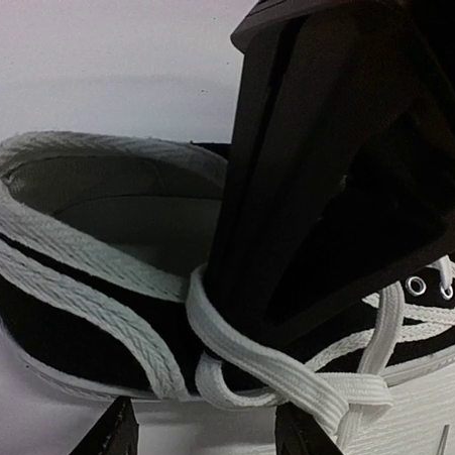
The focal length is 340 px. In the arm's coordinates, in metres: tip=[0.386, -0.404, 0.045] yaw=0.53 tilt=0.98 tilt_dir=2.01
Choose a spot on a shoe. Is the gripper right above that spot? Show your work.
Shoe: pixel (101, 303)
Spot straight below the gripper: (197, 415)
Gap right in the image ≈ -0.028 m
Gap up in the image ≈ 0.022 m
Image right, in the arm's axes = (cos(yaw), sin(yaw)) = (cos(0.53), sin(0.53)) = (0.863, 0.506)
Image up, in the arm's axes = (-sin(yaw), cos(yaw)) = (-0.506, 0.863)
Move = gap right * image right + gap up * image up = -0.028 * (0.863, 0.506) + 0.022 * (-0.506, 0.863) = (-0.035, 0.005) m
Goal = tip + move = (0.386, -0.404) + (-0.035, 0.005) = (0.351, -0.399) m
Distance to move = sqrt((-0.035)^2 + 0.005^2) = 0.035 m
Lined up (within 0.02 m)? 0.035 >= 0.02, so no
